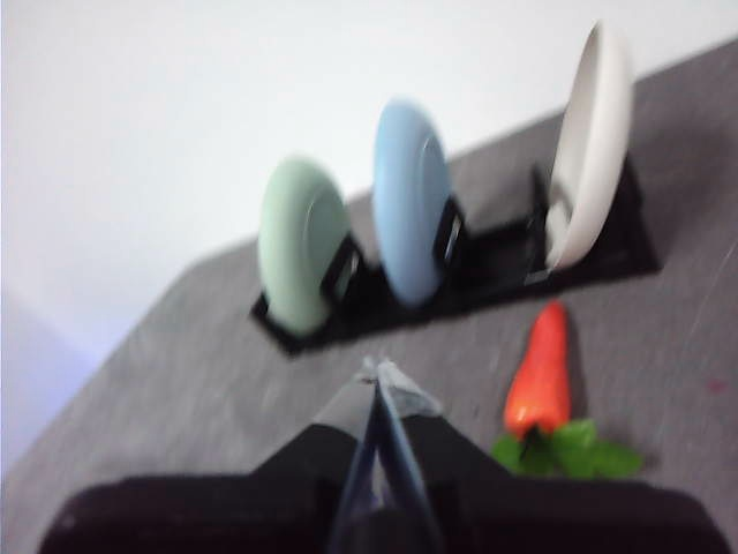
Q1. Suppose a hand presses on the camera-view right side of the carrot and shoves it sideways; will the carrot go away from the gripper or toward the gripper?
A1. Toward the gripper

Q2. Would you disagree or agree that, from the camera's view, the carrot is not on the gripper's left?
A2. Agree

